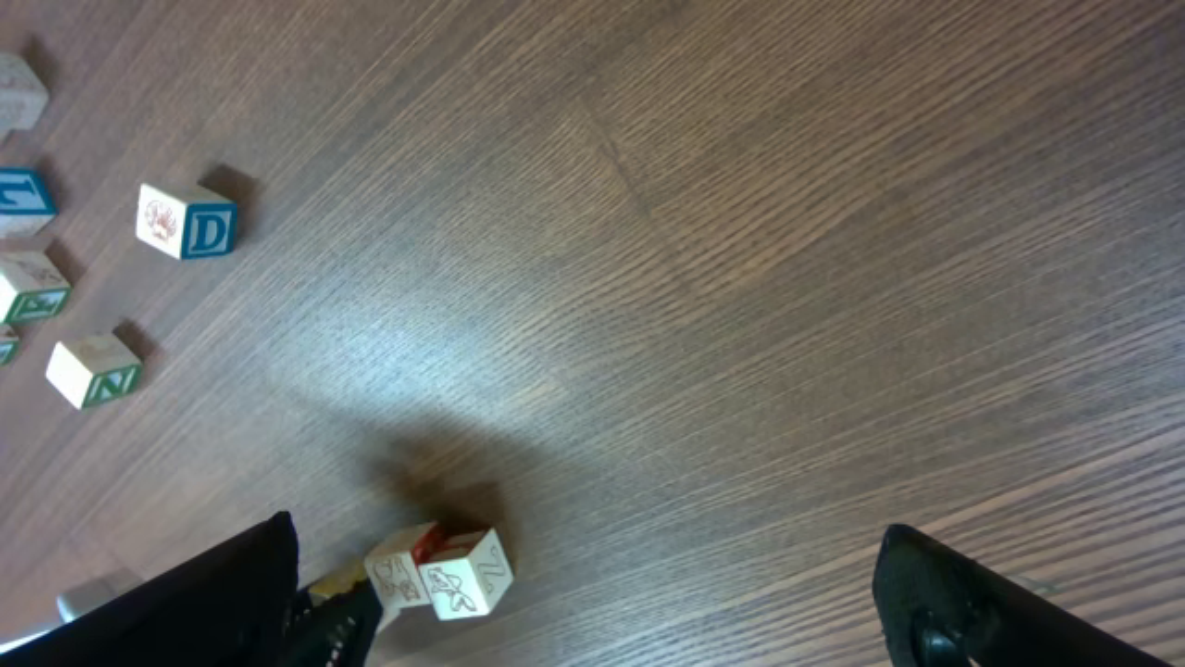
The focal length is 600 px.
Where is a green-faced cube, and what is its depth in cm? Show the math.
Location: (97, 369)
Edge pixels: (87, 337), (101, 402)
Size in pixels = sqrt((101 - 87)**2 + (402 - 337)**2) = 66 px
Real size ~ 3.9 cm
Depth = focal length * real size / size in pixels = 600 * 3.9 / 66 = 35.5 cm
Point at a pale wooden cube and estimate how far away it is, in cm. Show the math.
Location: (467, 573)
Edge pixels: (429, 591), (507, 561)
Size in pixels = sqrt((507 - 429)**2 + (591 - 561)**2) = 84 px
Real size ~ 3.9 cm
Depth = focal length * real size / size in pixels = 600 * 3.9 / 84 = 27.9 cm
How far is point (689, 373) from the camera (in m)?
0.257
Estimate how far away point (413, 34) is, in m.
0.266
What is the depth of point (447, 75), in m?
0.265
